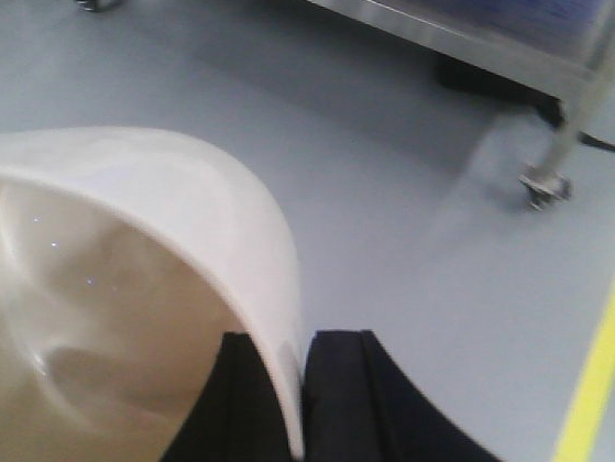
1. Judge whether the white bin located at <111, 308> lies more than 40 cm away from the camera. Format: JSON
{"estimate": false}
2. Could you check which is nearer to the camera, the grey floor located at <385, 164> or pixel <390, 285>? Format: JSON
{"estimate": "pixel <390, 285>"}
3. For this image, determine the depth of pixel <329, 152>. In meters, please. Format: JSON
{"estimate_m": 1.425}
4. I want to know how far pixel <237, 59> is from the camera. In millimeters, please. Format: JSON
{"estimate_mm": 1642}
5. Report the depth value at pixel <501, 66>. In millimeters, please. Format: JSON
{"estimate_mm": 1039}
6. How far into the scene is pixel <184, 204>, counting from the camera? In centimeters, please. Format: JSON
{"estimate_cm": 13.5}
